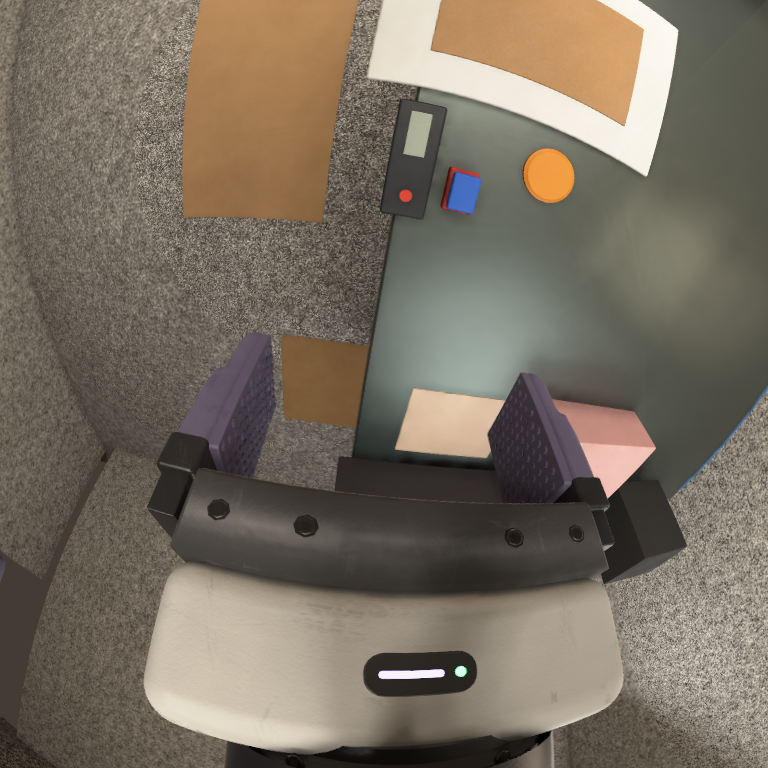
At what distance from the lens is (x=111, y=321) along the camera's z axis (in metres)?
1.381

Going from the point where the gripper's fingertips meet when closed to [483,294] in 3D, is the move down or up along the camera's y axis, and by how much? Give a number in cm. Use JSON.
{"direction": "up", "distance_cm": 14.1}

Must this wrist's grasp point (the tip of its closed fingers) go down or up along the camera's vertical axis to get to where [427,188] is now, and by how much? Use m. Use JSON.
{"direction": "up", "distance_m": 0.254}

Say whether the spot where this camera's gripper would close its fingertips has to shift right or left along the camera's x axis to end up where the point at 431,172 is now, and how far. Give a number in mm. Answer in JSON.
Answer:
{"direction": "right", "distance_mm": 57}

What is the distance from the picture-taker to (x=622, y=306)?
1.583 ft

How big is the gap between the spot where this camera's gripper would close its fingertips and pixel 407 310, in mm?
399

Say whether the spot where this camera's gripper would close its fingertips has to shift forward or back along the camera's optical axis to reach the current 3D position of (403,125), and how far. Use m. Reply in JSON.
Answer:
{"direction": "forward", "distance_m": 0.191}

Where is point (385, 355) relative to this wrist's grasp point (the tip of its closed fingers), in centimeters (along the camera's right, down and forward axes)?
(-0.1, -5.1, 43.6)

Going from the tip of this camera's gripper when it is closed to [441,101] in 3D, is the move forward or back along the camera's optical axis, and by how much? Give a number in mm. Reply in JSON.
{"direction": "forward", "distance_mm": 178}

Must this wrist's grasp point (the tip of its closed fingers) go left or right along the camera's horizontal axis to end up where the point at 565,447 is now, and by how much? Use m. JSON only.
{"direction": "right", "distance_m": 0.054}

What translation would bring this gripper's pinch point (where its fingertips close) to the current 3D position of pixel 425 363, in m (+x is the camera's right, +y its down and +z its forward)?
(0.069, -0.038, 0.445)

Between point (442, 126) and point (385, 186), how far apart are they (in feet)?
0.360

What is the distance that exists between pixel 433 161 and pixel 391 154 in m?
0.053

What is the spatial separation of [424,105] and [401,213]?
0.151m

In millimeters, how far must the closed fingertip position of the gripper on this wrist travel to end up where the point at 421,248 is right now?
373

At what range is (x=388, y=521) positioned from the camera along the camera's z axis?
0.062 m

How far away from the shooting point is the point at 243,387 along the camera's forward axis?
0.092 meters

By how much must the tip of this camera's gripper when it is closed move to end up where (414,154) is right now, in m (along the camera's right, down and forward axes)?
(0.035, -0.288, 0.215)

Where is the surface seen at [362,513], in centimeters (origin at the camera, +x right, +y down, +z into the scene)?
(-0.4, 2.6, 6.3)

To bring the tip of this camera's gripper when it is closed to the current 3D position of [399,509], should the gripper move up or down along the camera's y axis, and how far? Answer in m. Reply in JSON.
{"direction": "down", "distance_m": 0.023}
